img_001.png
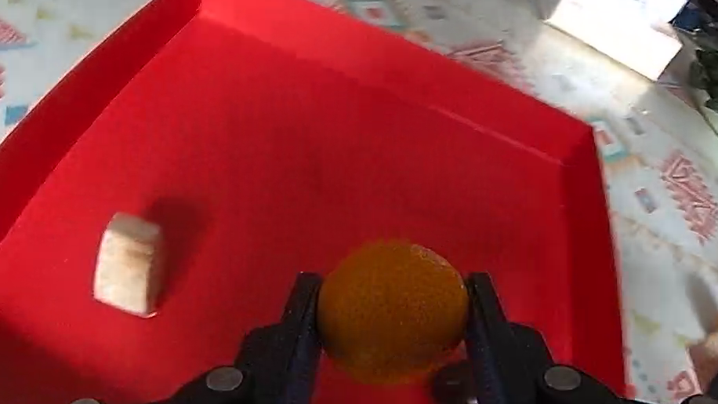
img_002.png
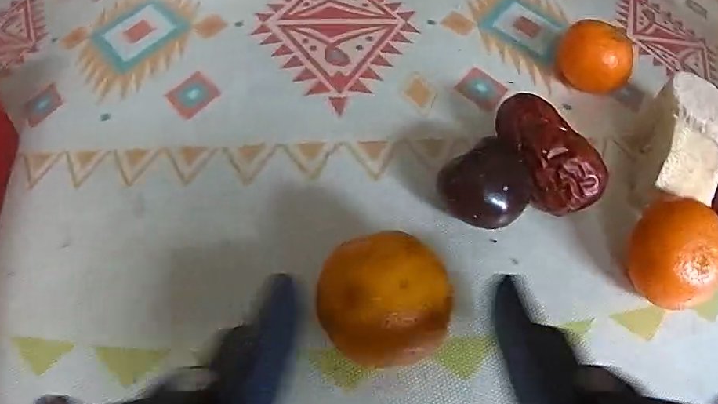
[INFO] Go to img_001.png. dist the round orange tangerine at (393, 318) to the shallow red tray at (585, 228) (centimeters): 15.1
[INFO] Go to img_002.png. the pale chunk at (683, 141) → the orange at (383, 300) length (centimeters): 11.1
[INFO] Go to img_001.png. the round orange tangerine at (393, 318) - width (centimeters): 3.3
